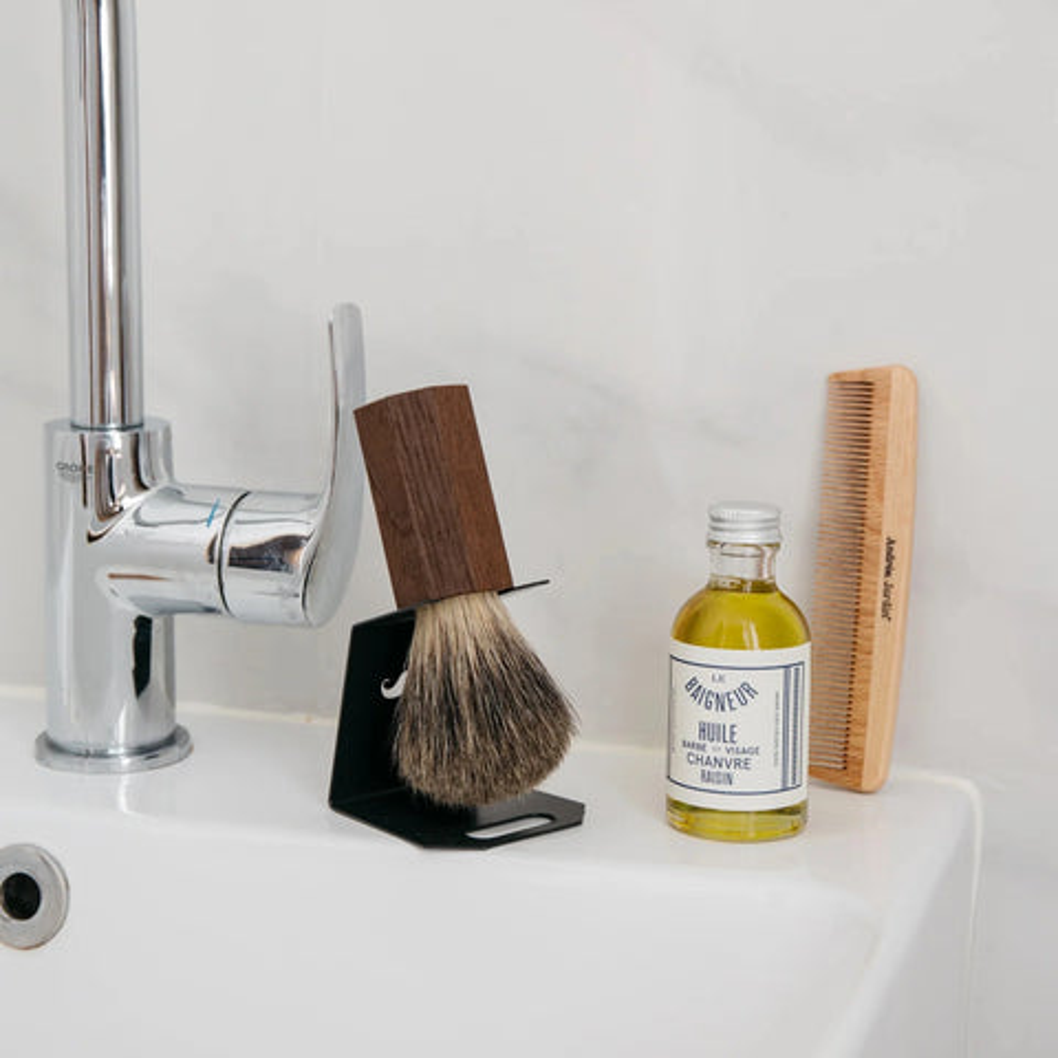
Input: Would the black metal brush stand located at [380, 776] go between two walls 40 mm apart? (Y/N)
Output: N.
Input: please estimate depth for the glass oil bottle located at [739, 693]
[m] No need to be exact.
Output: Approximately 0.69 m.
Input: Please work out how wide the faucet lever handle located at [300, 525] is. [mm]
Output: Approximately 36 mm.
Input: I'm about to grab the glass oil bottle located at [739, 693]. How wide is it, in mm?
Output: Approximately 39 mm.
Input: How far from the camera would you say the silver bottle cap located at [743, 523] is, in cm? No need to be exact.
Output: Approximately 70 cm.
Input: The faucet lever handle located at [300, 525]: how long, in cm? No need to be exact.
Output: Approximately 10 cm.
